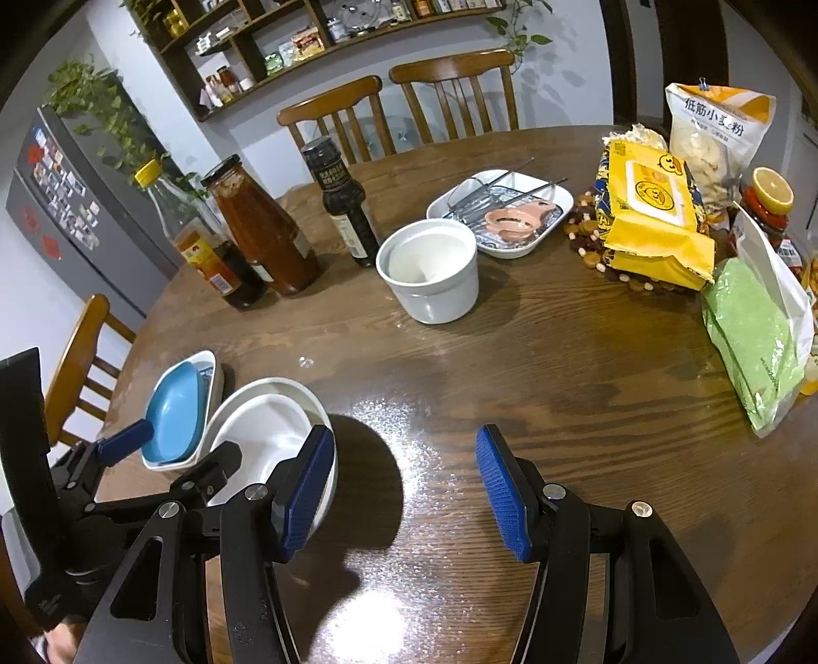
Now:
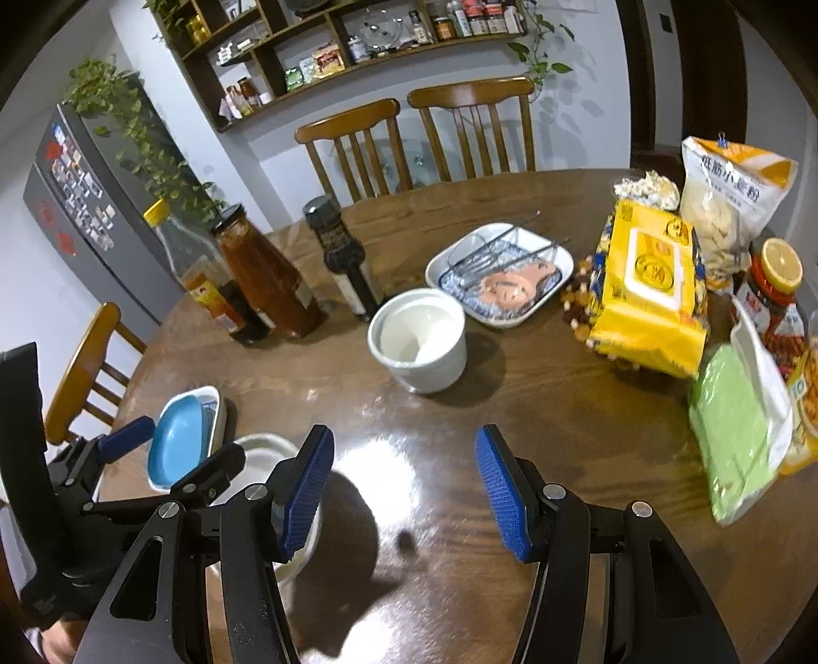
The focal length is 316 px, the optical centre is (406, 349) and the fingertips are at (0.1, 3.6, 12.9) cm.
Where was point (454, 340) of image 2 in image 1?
[467, 261]
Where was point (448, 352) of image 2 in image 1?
[462, 272]
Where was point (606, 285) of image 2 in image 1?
[611, 201]
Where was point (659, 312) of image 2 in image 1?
[667, 223]
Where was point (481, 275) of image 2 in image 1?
[482, 213]
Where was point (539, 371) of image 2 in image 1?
[554, 295]
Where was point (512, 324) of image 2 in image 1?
[519, 254]
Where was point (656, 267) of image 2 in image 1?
[655, 191]
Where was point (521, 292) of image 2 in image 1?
[525, 225]
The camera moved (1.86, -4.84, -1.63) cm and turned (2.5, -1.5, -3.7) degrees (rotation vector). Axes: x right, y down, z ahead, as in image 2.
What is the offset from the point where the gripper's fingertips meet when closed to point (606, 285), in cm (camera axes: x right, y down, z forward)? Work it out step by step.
Match in image 1: (611, 201)
Lens distortion: too large to triangulate
Depth by eye ~ 21.0 cm
Right of the camera ~ 15.8 cm
Down from the camera ~ -5.1 cm
From the fingertips = (right, down, depth) - fingertips = (15.8, -5.1, 21.0) - (0.1, 3.6, 12.9) = (15.7, -8.7, 8.1) cm
Is that point where the fingertips would close? no
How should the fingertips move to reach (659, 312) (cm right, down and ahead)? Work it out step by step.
Match in image 1: (667, 223)
Lens distortion: too large to triangulate
Depth by eye ~ 18.1 cm
Right of the camera ~ 19.2 cm
Down from the camera ~ -2.8 cm
From the fingertips = (right, down, depth) - fingertips = (19.2, -2.8, 18.1) - (0.1, 3.6, 12.9) = (19.1, -6.4, 5.2) cm
Is that point where the fingertips would close? no
